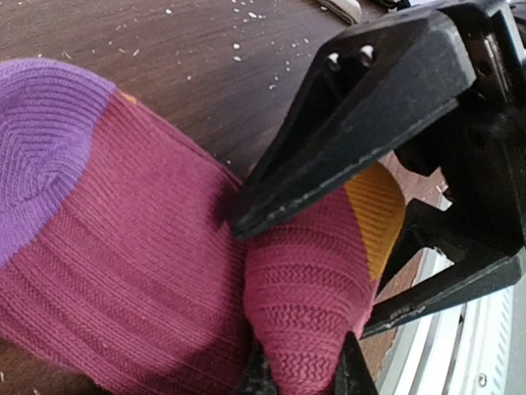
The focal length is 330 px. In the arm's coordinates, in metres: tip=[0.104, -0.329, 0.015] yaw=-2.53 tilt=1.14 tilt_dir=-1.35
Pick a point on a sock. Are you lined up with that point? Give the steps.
Sock: pixel (314, 270)
Spot straight below the gripper: (305, 346)
Error right in the picture ≈ -0.013 m (as if seen from straight overhead; perspective puts the point's pixel right of the landing spot)
Error up in the picture ≈ 0.019 m
Picture right, in the arm's axes = (cos(yaw), sin(yaw)) = (cos(-2.53), sin(-2.53)) = (-0.819, -0.574)
Picture up, in the arm's axes = (-sin(yaw), cos(yaw)) = (0.574, -0.819)
Move = error right × picture right + error up × picture up = -0.013 × (-0.819, -0.574) + 0.019 × (0.574, -0.819) = (0.022, -0.008) m
New position = tip + move = (0.104, -0.329) + (0.022, -0.008) = (0.126, -0.337) m
Length of the move = √(0.022² + (-0.008)²) = 0.023 m
Lined up (within 0.02 m)? 0.023 ≥ 0.02, so no
